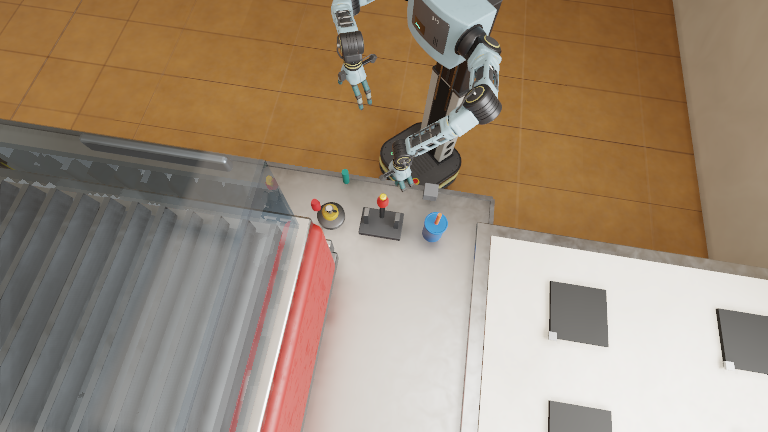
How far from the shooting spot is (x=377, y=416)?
143.3 centimetres

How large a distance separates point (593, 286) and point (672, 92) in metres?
2.337

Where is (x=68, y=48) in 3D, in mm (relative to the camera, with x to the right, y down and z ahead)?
(-2425, -1287, 3013)

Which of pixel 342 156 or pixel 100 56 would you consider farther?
pixel 100 56

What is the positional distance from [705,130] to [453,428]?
2.764 m

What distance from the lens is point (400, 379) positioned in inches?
58.26

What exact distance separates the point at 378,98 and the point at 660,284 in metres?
2.111

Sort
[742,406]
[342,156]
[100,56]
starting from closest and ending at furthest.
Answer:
[742,406], [342,156], [100,56]

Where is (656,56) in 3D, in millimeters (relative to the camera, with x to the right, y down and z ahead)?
(2180, -1276, 3136)

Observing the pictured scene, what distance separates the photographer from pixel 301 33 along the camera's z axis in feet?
10.254

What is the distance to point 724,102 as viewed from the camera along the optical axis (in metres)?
2.619

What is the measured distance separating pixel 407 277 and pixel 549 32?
2.669 meters

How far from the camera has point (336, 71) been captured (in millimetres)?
3001

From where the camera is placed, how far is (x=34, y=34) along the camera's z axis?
305.2 centimetres

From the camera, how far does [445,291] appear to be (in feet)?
5.257

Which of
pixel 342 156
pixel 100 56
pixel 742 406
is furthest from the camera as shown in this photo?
pixel 100 56

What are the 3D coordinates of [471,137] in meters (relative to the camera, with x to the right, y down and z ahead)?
(0.630, -0.565, 2.823)

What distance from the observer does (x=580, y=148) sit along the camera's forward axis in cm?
281.4

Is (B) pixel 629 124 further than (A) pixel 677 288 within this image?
Yes

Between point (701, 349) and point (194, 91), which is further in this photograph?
point (194, 91)

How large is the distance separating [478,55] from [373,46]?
2.033 metres

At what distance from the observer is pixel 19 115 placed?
2.790m

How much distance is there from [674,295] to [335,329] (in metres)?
1.364
